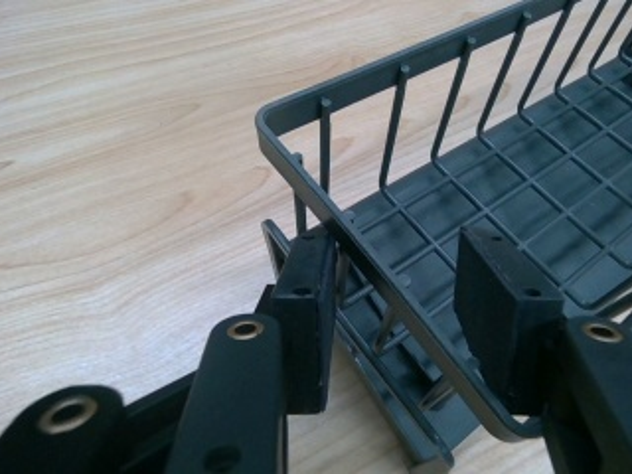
Q1. For this image, determine the depth of the spot at 158,52. Report lengths in m. Tell me briefly.
A1. 0.283 metres.

Q2. I need the actual distance from the basket at 530,186 to the spot at 516,392, not the on-screen one. Report lengths in m. Tell me briefly. Answer "unknown" if you can't see it.
A2. Around 0.142 metres, point to point.

Q3. From the camera, how far is the spot at 131,297 in m? Tell me briefly.
A3. The depth is 0.195 metres.

